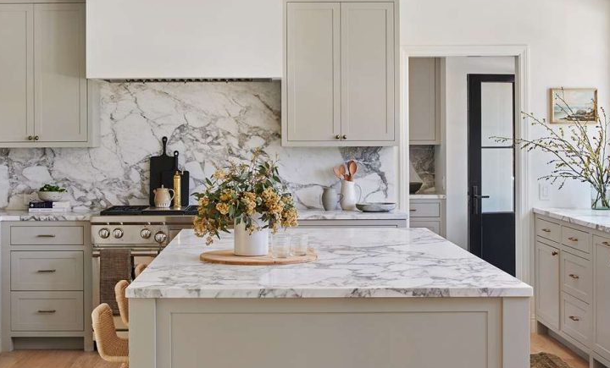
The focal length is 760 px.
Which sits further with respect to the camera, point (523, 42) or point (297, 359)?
point (523, 42)

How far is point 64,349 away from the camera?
17.1 feet

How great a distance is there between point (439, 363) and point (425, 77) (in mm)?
5088

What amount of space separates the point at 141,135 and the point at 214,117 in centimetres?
56

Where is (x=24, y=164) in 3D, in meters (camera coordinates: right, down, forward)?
(-2.08, -0.15, 5.62)

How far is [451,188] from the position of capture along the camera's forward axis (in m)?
7.19

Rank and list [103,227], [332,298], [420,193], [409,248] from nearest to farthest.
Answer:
[332,298] → [409,248] → [103,227] → [420,193]

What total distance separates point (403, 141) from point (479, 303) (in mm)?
3228

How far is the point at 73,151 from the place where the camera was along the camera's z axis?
221 inches

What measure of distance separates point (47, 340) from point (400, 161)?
9.29 feet

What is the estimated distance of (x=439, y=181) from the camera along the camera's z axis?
732 cm

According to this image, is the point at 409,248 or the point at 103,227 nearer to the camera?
the point at 409,248

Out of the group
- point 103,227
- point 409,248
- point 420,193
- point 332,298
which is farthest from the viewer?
point 420,193

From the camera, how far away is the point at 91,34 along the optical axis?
509cm

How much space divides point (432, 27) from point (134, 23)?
213cm

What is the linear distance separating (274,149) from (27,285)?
1.96 m

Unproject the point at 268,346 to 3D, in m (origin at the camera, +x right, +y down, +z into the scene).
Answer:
(-0.12, 0.54, 2.50)

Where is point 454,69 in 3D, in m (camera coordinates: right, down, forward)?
(1.43, -1.09, 7.19)

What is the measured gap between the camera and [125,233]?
16.6 ft

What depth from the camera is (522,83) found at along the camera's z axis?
5531mm

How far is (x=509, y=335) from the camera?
97.6 inches

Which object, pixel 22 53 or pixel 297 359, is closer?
pixel 297 359

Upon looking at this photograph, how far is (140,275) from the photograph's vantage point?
2.73 meters
